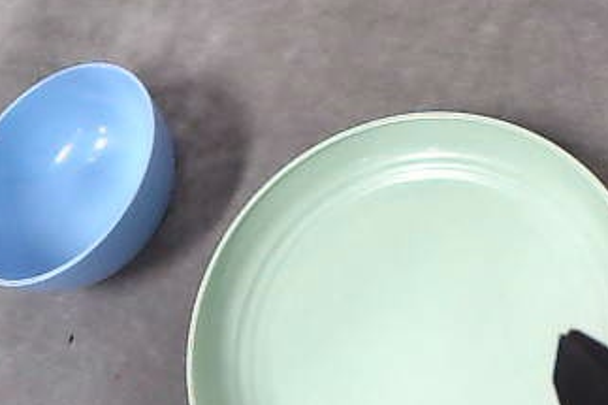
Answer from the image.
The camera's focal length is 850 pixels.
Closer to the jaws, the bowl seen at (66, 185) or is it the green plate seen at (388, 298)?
the green plate
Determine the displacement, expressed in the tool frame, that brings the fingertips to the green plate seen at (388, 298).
6.6 cm to the right, 12.7 cm down and 23.1 cm forward
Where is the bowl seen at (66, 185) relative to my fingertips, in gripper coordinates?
10.7 cm to the left, 13.2 cm down and 37.2 cm forward
